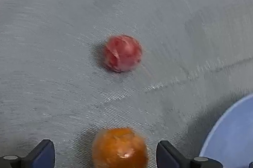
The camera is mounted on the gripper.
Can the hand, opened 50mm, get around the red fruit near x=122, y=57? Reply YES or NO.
YES
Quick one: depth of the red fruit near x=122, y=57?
Its depth is about 8.5in.
